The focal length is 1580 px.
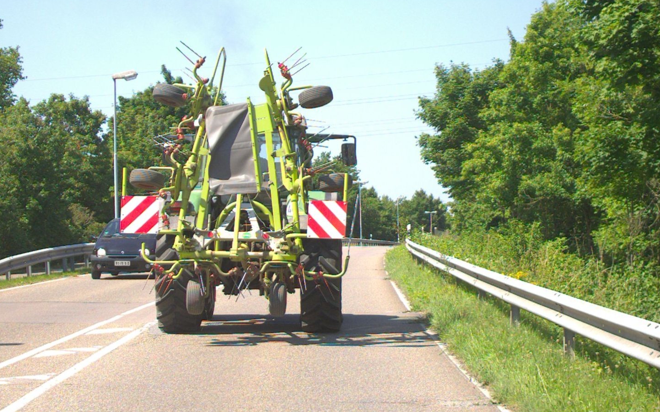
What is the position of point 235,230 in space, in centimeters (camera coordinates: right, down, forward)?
(-106, 27, 1770)

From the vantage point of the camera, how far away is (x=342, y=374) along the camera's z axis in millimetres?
14595

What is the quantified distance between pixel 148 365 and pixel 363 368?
6.90ft

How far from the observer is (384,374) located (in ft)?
48.2

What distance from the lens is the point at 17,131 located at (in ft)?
182

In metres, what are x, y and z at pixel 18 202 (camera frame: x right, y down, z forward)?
(-10.87, -0.13, 54.75)

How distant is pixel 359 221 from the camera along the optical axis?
55.4 ft

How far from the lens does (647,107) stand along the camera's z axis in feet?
92.9

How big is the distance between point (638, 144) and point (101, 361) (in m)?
14.8

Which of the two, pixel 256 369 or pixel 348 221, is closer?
pixel 256 369

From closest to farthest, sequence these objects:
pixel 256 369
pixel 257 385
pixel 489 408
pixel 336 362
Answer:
1. pixel 489 408
2. pixel 257 385
3. pixel 256 369
4. pixel 336 362

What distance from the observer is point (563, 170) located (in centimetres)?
4804

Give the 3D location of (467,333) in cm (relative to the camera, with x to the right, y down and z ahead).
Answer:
(157, 145, 1810)

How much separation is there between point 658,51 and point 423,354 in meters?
8.09

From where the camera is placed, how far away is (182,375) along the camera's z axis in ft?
47.3

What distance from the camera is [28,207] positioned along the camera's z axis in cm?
5529

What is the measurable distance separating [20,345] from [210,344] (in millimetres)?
2122

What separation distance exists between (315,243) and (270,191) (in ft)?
6.34

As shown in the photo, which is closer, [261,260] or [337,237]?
[337,237]

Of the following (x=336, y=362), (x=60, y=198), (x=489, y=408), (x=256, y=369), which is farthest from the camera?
(x=60, y=198)

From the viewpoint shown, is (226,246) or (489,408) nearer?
(489,408)

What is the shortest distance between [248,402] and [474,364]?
3558 millimetres

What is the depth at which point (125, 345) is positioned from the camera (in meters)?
17.6
